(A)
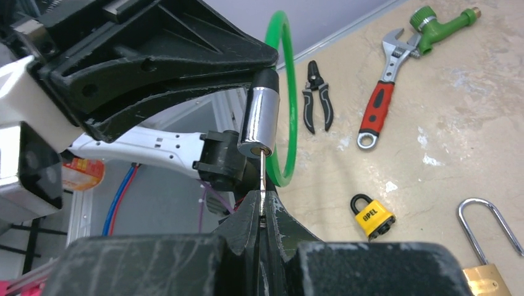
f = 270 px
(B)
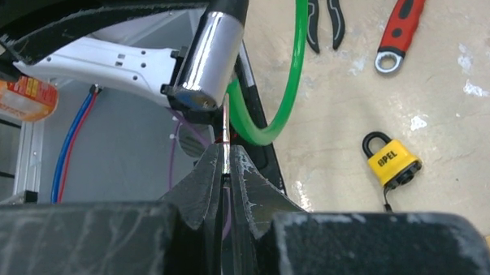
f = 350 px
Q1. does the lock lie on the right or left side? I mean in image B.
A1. right

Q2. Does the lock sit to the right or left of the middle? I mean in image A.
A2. right

